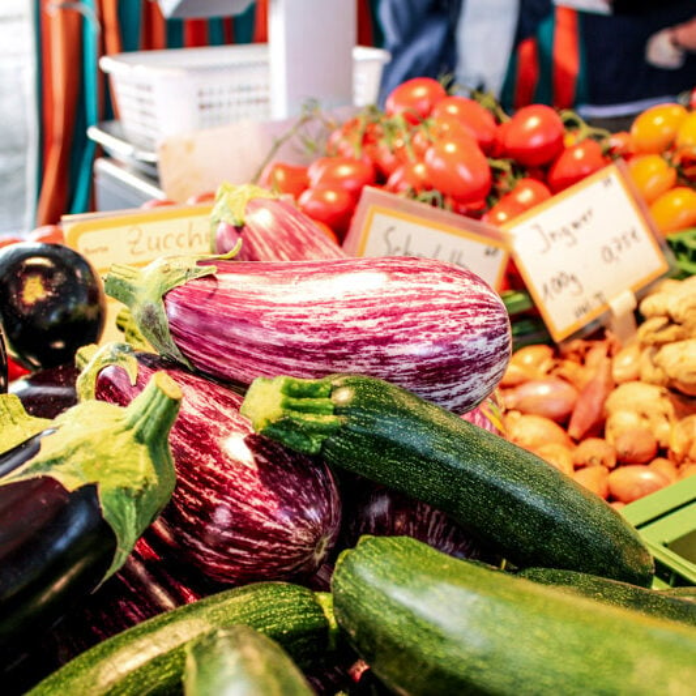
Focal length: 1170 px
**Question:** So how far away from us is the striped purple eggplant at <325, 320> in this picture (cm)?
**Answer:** 56.6 centimeters

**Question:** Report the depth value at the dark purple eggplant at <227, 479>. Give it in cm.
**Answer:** 53.9 centimeters

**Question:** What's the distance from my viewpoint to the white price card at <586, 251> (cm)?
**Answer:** 92.3 centimeters

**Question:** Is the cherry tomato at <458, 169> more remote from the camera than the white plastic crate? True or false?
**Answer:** false

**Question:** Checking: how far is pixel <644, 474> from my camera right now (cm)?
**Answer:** 78.2 centimeters

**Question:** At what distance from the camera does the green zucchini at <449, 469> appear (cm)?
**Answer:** 54.5 centimeters

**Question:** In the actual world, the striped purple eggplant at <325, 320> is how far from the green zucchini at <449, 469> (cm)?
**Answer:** 9.3 centimeters

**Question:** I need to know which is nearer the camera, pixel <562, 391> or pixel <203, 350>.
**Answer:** pixel <203, 350>

